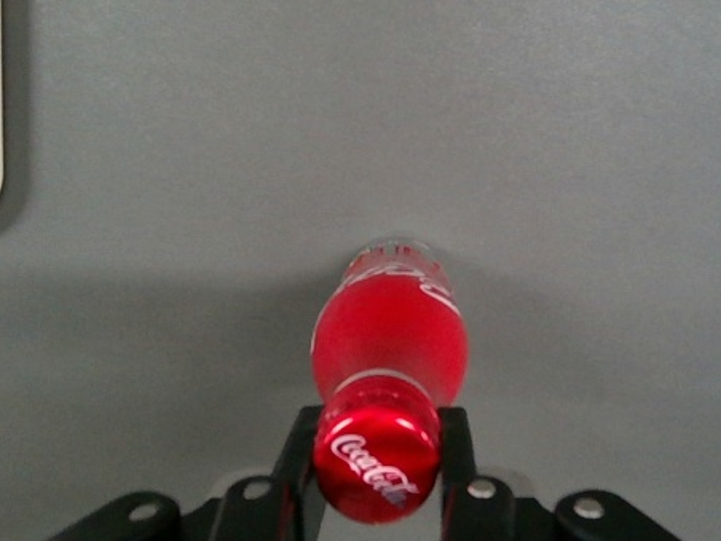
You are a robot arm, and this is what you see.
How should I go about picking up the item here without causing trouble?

Grip it gently but firmly around the neck and keep it upright.

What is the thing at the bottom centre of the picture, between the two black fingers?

a red Coca-Cola bottle

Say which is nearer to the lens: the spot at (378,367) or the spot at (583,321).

spot at (378,367)

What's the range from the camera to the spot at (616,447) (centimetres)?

32.1

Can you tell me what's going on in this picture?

A black two-fingered gripper is positioned around a red Coca-Cola bottle that stands on a plain grey surface.

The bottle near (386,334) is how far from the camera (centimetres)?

16.9

